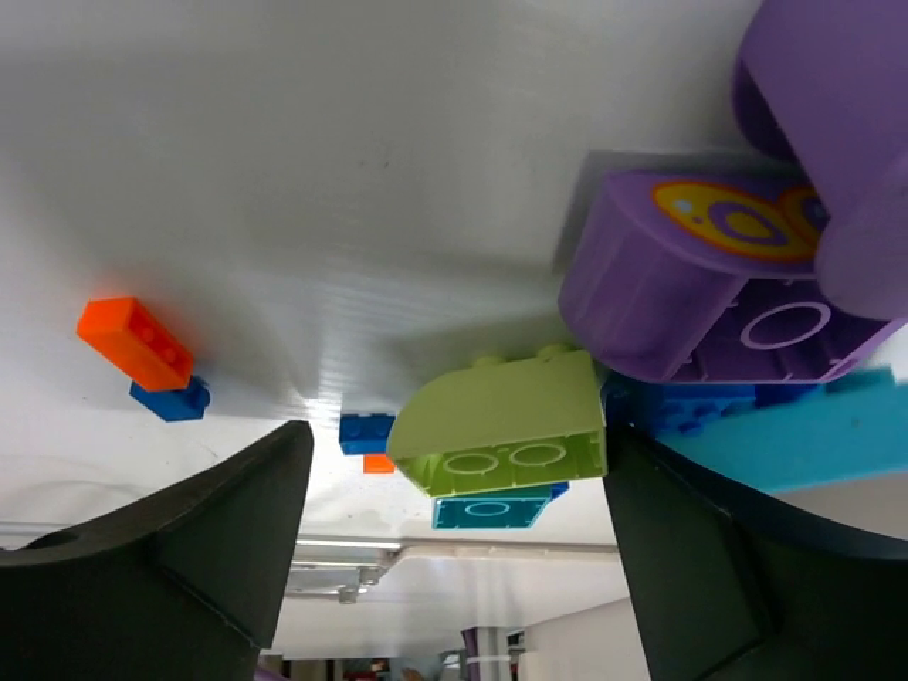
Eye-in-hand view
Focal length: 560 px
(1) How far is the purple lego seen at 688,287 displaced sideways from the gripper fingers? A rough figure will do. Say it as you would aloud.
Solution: right three centimetres
